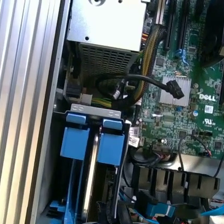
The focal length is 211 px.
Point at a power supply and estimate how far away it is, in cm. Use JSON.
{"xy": [106, 26], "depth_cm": 17.7}
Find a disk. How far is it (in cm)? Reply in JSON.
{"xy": [111, 152], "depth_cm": 18.6}
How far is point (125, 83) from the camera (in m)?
0.324
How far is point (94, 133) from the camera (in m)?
0.194
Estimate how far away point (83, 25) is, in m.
0.177
